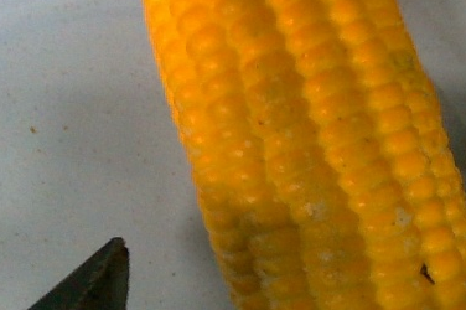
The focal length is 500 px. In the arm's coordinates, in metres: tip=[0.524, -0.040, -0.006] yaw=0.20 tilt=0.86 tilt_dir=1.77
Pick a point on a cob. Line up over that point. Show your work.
Cob: pixel (326, 195)
Spot straight below the gripper: (304, 249)
Gap right in the picture ≈ 0.000 m
Gap up in the picture ≈ 0.005 m
Picture right, in the arm's axes = (cos(yaw), sin(yaw)) = (cos(0.20), sin(0.20)) = (0.980, 0.199)
Picture up, in the arm's axes = (-sin(yaw), cos(yaw)) = (-0.199, 0.980)
Move = gap right * picture right + gap up * picture up = 0.000 * (0.980, 0.199) + 0.005 * (-0.199, 0.980) = (-0.001, 0.005) m
New position = tip + move = (0.524, -0.040) + (-0.001, 0.005) = (0.523, -0.035) m
Length of the move = sqrt((-0.001)^2 + 0.005^2) = 0.005 m
Lined up to begin with (within 0.02 m)? 0.005 < 0.02, so yes
